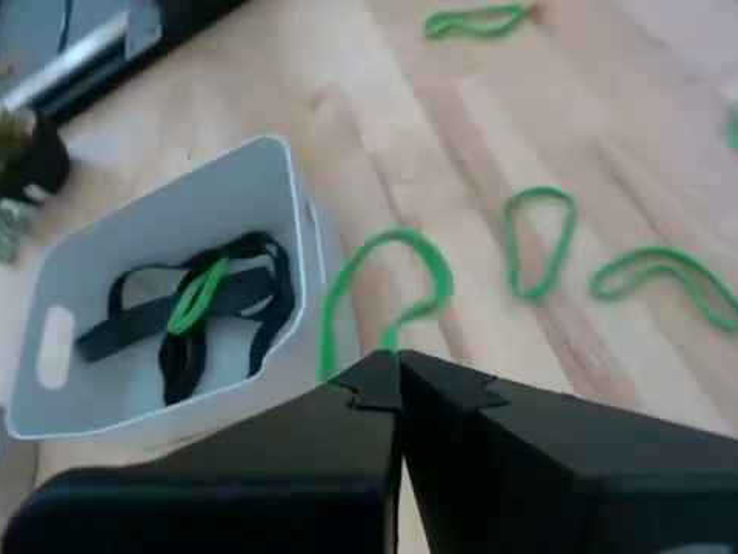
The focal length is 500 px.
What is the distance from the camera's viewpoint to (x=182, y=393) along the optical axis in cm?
31.7

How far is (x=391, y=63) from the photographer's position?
0.40m

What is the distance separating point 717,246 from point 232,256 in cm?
27.5

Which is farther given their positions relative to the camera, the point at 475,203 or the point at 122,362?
the point at 122,362

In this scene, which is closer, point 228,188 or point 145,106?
point 228,188

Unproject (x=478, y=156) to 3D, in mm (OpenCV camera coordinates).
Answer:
(69, -77, 321)

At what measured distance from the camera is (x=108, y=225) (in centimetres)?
31.9

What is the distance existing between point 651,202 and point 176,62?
494mm

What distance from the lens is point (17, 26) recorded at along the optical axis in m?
3.10

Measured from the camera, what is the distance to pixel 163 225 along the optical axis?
0.33 m

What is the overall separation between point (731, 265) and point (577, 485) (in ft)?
0.78

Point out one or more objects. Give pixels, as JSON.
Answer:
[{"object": "thin light-green rubber band", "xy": [380, 293]}]

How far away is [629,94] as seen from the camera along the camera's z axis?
29.9 cm

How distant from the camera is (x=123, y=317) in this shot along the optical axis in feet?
1.07

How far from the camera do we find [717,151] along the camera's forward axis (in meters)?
0.26

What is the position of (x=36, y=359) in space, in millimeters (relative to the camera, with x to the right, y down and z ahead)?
(-204, 50, 292)

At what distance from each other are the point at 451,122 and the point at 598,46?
0.10 m

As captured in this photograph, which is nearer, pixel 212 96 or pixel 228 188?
pixel 228 188
